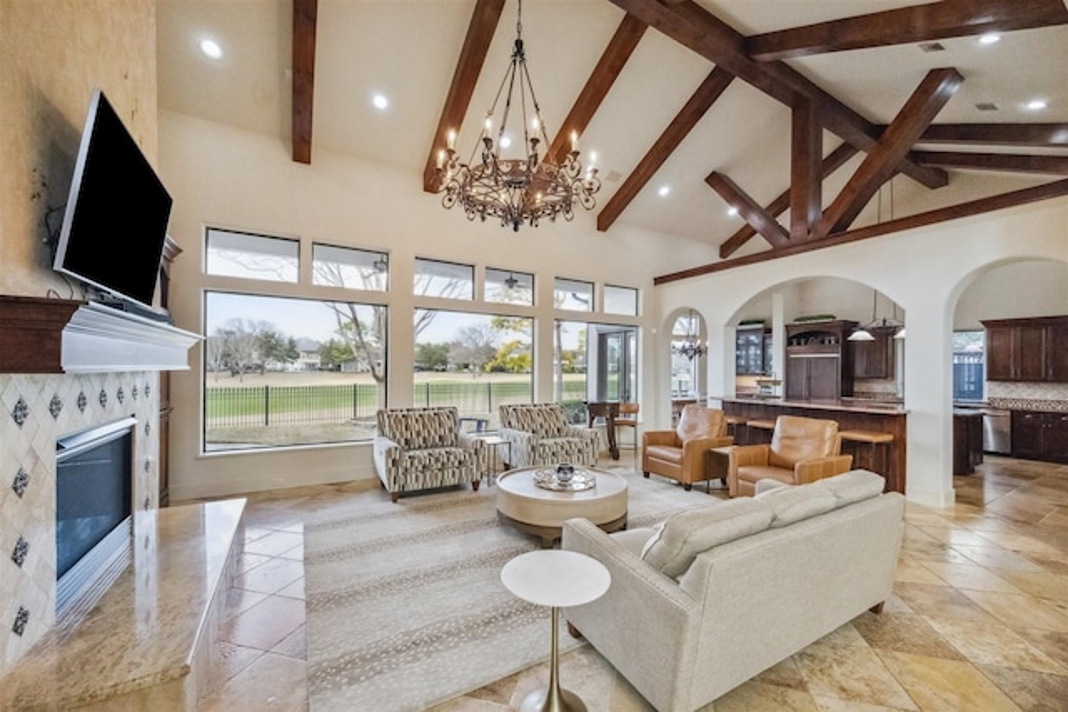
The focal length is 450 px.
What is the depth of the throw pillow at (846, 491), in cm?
236.3
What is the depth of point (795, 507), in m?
2.095
